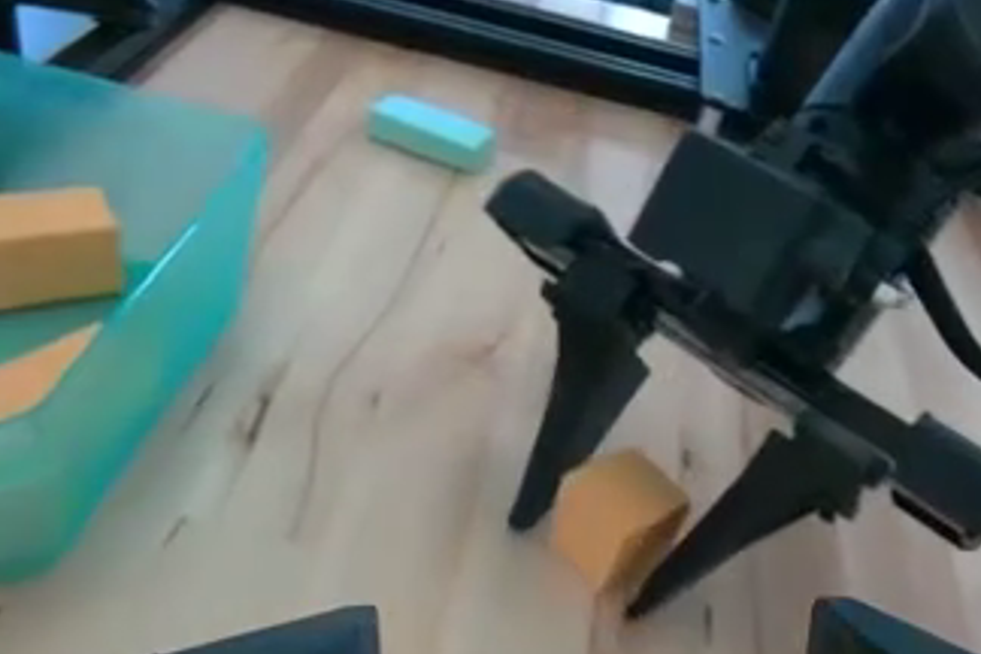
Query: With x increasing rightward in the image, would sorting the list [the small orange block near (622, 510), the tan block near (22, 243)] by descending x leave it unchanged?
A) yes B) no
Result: A) yes
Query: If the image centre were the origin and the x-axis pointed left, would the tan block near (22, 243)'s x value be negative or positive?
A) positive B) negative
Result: A) positive
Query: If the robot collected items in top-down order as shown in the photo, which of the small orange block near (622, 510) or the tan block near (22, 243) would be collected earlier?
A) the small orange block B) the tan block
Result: B) the tan block
